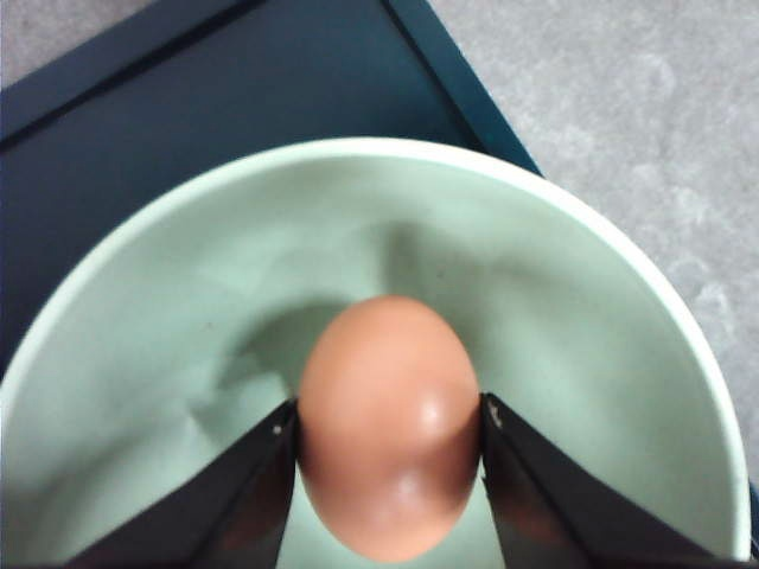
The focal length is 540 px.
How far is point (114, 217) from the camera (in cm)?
14.7
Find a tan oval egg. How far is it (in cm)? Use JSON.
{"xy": [388, 402], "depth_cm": 11.0}
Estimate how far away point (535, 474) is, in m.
0.090
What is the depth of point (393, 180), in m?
0.108
